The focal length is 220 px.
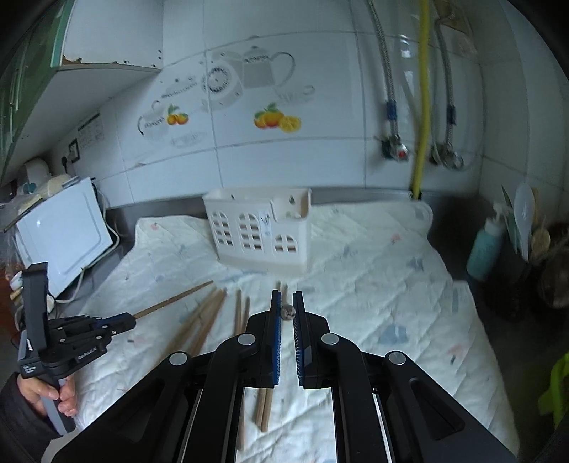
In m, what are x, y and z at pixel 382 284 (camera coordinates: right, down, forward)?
(0.168, 0.070, 0.343)

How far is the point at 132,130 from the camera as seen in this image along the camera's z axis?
44.3cm

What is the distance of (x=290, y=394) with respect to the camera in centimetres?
20.4

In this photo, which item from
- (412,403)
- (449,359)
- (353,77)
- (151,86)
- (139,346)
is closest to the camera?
(412,403)

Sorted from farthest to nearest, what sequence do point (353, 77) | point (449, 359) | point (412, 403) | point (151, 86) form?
point (151, 86), point (353, 77), point (449, 359), point (412, 403)

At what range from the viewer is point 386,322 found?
0.897ft

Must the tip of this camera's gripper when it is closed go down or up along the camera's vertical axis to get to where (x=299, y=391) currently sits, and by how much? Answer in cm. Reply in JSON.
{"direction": "down", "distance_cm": 13.1}

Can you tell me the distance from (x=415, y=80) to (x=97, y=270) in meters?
0.969

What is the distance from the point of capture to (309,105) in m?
0.381

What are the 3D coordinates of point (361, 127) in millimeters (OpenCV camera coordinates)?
(159, -236, 387)

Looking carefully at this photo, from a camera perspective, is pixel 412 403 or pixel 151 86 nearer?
pixel 412 403

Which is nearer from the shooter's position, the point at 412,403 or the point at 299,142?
the point at 412,403

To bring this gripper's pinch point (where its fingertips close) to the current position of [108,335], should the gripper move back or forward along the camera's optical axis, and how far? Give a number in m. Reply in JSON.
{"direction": "forward", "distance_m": 0.039}

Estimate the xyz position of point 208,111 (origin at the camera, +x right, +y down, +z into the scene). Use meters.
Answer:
(-0.168, -0.295, 0.409)

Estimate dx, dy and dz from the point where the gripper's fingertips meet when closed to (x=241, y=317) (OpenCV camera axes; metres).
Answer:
(-0.064, 0.076, 0.183)

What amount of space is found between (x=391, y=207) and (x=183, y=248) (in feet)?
1.624

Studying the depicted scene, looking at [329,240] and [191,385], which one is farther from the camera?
[329,240]

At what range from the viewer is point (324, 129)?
0.403 m

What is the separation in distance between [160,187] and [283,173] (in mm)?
345

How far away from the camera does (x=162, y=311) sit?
0.327m

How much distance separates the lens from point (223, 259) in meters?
0.439

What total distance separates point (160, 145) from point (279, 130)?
0.312m

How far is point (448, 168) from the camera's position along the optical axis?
0.345m

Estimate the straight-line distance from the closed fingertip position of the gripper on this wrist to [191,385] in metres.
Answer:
0.078

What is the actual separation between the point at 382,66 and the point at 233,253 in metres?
0.497

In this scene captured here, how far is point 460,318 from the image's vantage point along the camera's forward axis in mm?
239

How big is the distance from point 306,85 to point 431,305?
46.3 cm
